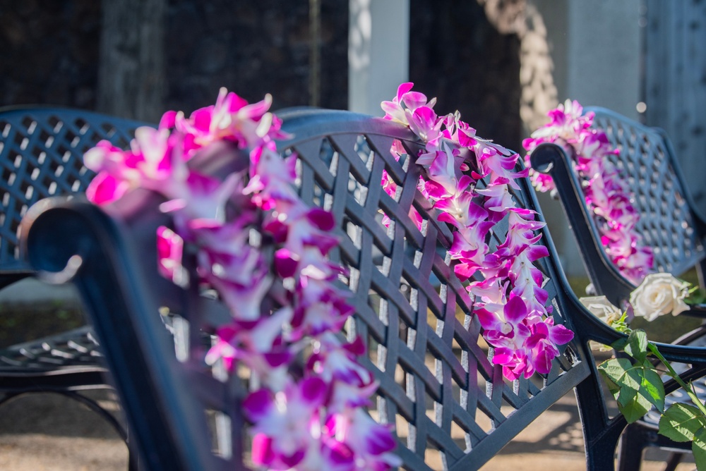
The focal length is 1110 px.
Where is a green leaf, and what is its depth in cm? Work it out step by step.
Location: (653, 388)
Edges: (647, 368), (661, 412)
Apparent span = sqrt((661 - 647)**2 + (412 - 368)**2) = 46 px
Real span ~ 5.3 cm
Distance from the camera = focal length * real span / apparent span = 1110 * 5.3 / 46 = 127.9 cm
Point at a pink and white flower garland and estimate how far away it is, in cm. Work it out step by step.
Location: (472, 216)
Edges: (411, 83), (546, 373)
Apparent span = sqrt((546 - 411)**2 + (373 - 83)**2) = 320 px
Real span ~ 35.4 cm
Distance from the camera = focal length * real span / apparent span = 1110 * 35.4 / 320 = 122.8 cm
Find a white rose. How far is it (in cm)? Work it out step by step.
Location: (659, 296)
Edges: (630, 303), (687, 289)
Apparent span = sqrt((687 - 630)**2 + (303 - 289)**2) = 59 px
Real span ~ 8.1 cm
Distance from the camera = focal length * real span / apparent span = 1110 * 8.1 / 59 = 152.4 cm
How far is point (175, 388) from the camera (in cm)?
86.0
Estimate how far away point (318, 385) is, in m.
0.923
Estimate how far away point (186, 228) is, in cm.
87.1
